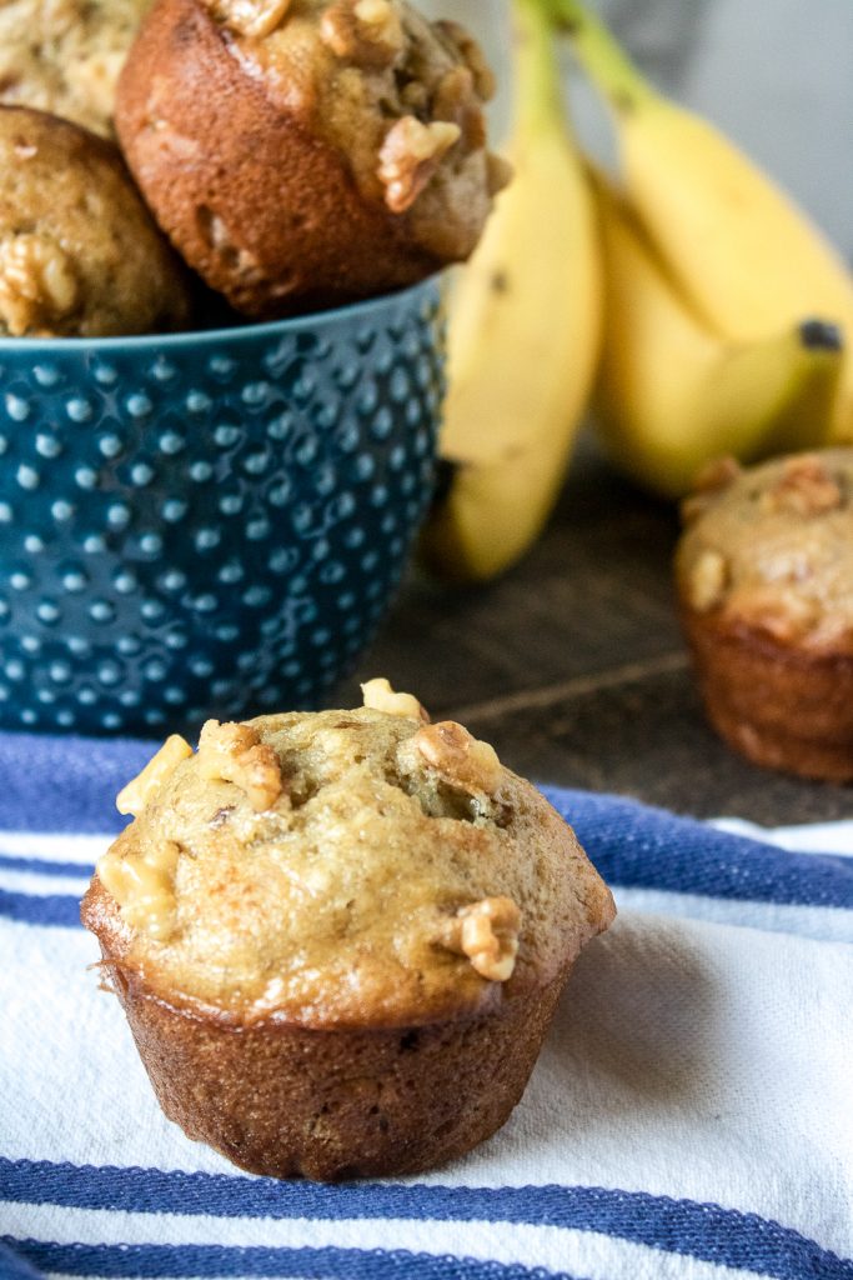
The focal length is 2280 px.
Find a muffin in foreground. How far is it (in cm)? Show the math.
Location: (339, 935)
Endpoints: (101, 943), (611, 919)
Apparent span = sqrt((611 - 101)^2 + (943 - 919)^2) = 511 px
Real span ≈ 7.2 cm
Depth = focal length * real span / apparent span = 2280 * 7.2 / 511 = 32.1 cm
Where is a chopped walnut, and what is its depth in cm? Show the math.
Location: (145, 888)
Endpoints: (131, 854), (164, 941)
Apparent span = sqrt((164 - 131)^2 + (941 - 854)^2) = 93 px
Real span ≈ 1.3 cm
Depth = focal length * real span / apparent span = 2280 * 1.3 / 93 = 31.9 cm
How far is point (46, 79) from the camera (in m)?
0.41
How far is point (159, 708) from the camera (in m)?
0.43
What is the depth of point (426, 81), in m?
0.39
